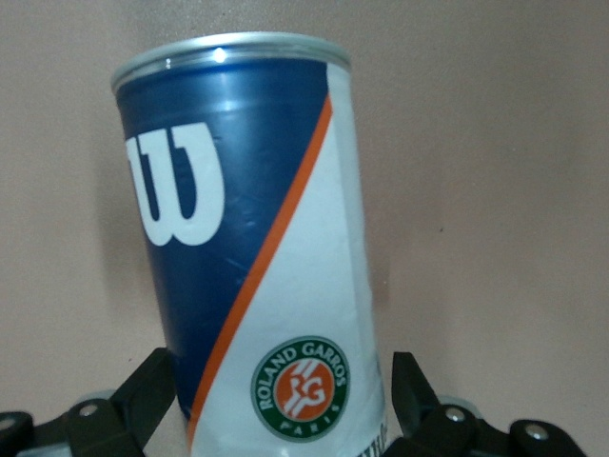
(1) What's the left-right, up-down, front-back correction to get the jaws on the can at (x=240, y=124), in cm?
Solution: 0.6 to the left; 9.5 up; 6.4 back
